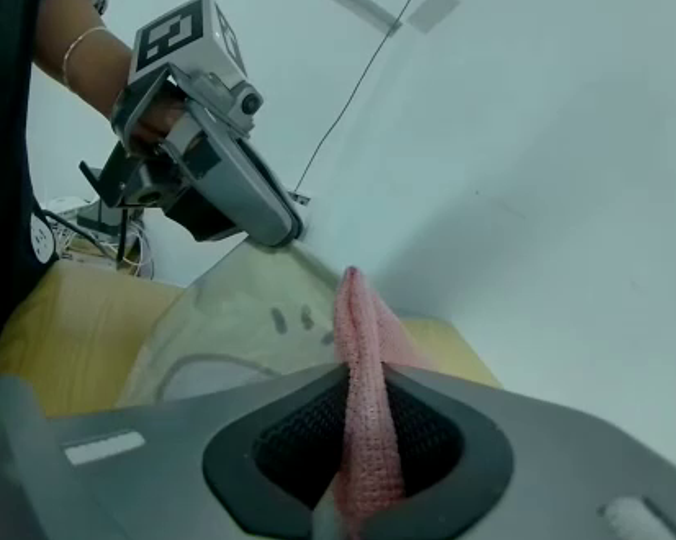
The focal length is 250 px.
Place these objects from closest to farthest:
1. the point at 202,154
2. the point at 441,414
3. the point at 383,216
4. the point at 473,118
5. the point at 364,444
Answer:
the point at 441,414
the point at 364,444
the point at 202,154
the point at 473,118
the point at 383,216

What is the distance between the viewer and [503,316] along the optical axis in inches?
14.65

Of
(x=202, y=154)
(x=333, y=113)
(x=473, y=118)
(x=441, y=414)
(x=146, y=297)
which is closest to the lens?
(x=441, y=414)

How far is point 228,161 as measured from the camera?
0.404ft

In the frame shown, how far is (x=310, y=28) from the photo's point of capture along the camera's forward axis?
0.638m

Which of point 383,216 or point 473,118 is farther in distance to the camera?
point 383,216

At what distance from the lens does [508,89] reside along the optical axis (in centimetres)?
38.5

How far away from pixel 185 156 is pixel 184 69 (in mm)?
54

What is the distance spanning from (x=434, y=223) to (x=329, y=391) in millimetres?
532

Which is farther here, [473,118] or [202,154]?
[473,118]

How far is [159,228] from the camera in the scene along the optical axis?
3.102 ft

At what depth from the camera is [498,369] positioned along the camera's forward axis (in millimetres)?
363

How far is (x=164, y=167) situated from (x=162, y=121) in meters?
0.038

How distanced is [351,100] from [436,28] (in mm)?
436

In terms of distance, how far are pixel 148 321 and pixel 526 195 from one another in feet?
1.863

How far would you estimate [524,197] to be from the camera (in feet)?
1.175

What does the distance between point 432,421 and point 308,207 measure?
105.8 centimetres

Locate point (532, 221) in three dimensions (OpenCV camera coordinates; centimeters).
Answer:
(33.1, -7.6, 34.2)

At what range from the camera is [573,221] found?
0.914 ft

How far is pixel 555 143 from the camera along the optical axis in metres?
0.304

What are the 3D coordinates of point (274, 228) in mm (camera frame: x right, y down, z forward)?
(-37, -24, 140)

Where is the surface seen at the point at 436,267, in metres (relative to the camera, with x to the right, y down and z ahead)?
(0.218, -0.003, 0.523)

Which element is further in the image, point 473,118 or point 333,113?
point 333,113
